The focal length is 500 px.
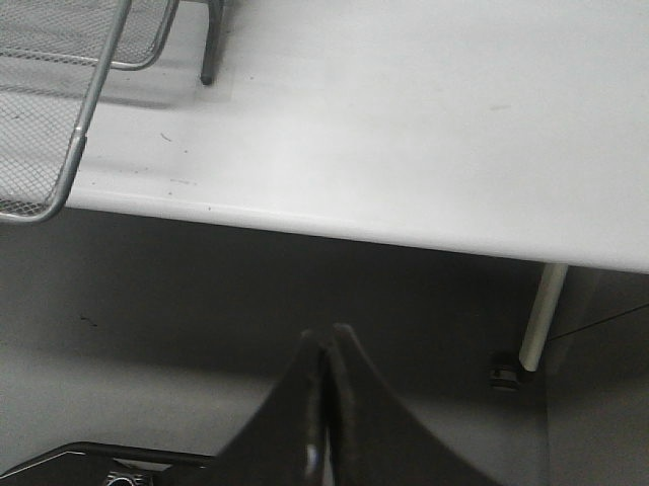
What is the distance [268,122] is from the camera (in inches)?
16.01

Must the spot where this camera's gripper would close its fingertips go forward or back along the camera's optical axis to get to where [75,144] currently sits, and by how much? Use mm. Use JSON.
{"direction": "forward", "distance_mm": 140}

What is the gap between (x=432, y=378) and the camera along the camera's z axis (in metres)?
1.06

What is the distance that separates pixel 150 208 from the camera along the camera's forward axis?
0.38 metres

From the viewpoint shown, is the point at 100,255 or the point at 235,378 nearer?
the point at 235,378

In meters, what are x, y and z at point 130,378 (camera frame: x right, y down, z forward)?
(-0.400, 0.308, 1.053)

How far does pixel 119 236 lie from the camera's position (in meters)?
1.15

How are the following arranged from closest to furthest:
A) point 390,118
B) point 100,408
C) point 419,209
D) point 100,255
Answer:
point 419,209
point 390,118
point 100,408
point 100,255

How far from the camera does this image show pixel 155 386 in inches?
41.26

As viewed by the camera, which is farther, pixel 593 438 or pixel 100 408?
pixel 100 408

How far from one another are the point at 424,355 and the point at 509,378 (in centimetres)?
17.5

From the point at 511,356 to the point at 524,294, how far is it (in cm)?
14.4

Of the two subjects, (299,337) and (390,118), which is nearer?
(390,118)

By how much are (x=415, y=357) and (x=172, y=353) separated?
0.52 m

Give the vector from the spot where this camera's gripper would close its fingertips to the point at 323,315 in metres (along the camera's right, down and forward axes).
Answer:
(0.003, 0.154, 0.986)

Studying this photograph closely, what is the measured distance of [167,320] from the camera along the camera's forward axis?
3.588 feet

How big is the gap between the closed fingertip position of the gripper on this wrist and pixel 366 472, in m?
0.06

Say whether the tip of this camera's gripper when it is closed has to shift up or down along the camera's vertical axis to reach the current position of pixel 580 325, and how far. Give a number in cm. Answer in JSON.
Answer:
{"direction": "down", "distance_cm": 12.7}

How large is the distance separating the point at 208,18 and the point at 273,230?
204 mm

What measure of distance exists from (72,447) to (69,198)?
30.22 inches

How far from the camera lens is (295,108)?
16.22 inches

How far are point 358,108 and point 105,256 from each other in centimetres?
90.1

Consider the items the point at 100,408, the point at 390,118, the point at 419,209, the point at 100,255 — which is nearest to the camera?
the point at 419,209

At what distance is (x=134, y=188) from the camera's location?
0.38 metres

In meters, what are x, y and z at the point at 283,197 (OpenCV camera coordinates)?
(-0.029, -0.026, 0.382)

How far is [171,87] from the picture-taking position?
41.5 cm

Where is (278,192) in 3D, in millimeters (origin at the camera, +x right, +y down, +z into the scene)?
(-33, -30, 384)
